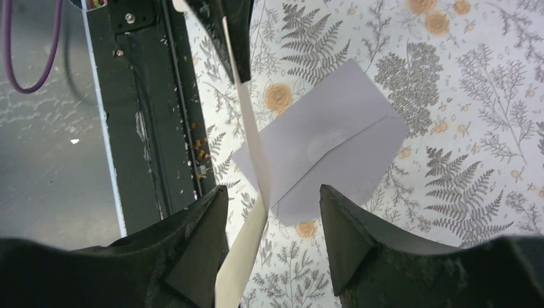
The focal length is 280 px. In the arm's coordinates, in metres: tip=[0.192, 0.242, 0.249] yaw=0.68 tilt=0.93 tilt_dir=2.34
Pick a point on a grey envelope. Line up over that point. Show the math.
Grey envelope: at (333, 140)
Spot straight below the gripper: (295, 178)
Offset right in the image: about 0.053 m
Offset up in the image: about 0.053 m
Image right, in the arm's axes = (cos(yaw), sin(yaw)) = (cos(0.68), sin(0.68)) = (0.778, 0.629)
Image up, in the arm's axes = (-sin(yaw), cos(yaw)) = (-0.629, 0.778)
Move = offset right * image right + offset up * image up = 0.053 * (0.778, 0.629) + 0.053 * (-0.629, 0.778) = (0.008, 0.075) m
Goal = tip + move = (0.192, 0.242) + (0.008, 0.075) = (0.200, 0.317) m
Length of the move = sqrt(0.008^2 + 0.075^2) = 0.075 m
Lined up before moving (within 0.02 m)? 0.075 >= 0.02, so no
